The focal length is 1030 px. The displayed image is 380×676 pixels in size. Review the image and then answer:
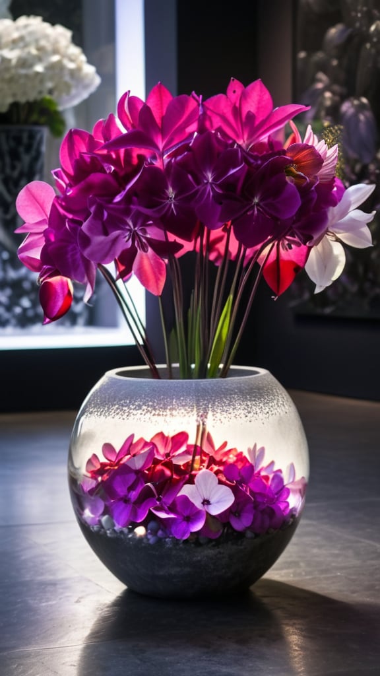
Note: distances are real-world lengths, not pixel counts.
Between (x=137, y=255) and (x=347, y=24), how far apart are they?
312 centimetres

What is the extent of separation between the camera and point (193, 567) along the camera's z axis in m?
1.16

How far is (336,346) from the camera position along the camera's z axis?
4.16 metres

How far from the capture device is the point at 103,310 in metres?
4.30

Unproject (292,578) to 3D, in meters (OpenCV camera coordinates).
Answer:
(0.14, 0.32, 1.36)

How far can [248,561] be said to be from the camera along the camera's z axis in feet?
3.87

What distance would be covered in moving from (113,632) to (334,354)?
3.12m

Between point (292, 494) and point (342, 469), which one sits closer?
point (292, 494)

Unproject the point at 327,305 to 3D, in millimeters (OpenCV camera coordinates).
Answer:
(560, -133, 4180)

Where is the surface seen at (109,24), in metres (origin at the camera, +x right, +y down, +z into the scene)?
(-0.34, -1.31, 4.30)

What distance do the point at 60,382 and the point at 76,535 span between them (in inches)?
91.7

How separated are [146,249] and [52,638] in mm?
445

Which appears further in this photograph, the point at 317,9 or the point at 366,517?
the point at 317,9

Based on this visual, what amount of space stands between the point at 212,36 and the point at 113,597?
346 cm

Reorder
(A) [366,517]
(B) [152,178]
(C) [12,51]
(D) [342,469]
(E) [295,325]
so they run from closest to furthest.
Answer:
1. (B) [152,178]
2. (A) [366,517]
3. (D) [342,469]
4. (C) [12,51]
5. (E) [295,325]

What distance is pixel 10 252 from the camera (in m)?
4.09

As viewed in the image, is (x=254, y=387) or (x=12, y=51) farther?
(x=12, y=51)

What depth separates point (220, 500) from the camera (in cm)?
112

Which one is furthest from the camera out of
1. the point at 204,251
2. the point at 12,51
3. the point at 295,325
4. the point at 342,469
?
the point at 295,325

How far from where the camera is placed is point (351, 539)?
1.61 metres

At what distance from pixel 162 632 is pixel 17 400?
9.47 ft

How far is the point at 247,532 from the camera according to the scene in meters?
1.16

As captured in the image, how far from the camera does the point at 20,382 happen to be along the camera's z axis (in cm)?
394
